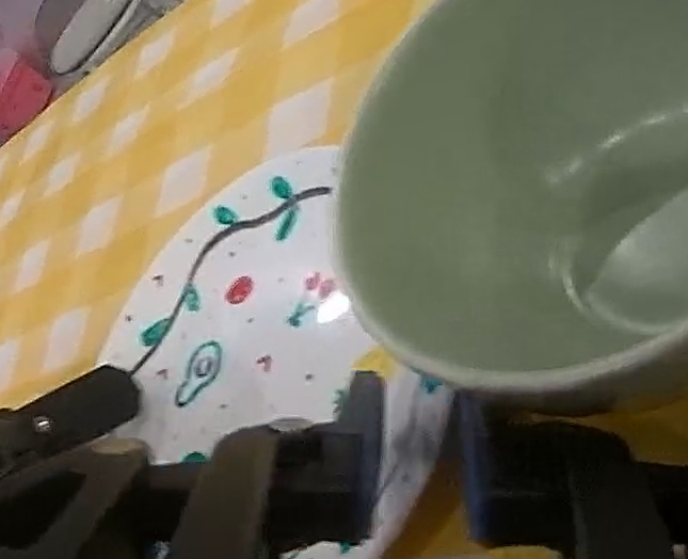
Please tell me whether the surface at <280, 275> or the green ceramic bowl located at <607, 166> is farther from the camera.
The surface at <280, 275>
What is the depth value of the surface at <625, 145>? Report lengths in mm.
About 157 millimetres
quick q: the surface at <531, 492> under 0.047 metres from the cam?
No
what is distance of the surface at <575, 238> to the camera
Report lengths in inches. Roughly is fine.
About 6 inches
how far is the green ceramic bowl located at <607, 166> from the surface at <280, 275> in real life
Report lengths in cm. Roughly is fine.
About 11 centimetres
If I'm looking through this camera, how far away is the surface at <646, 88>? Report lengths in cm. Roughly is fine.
About 15 centimetres
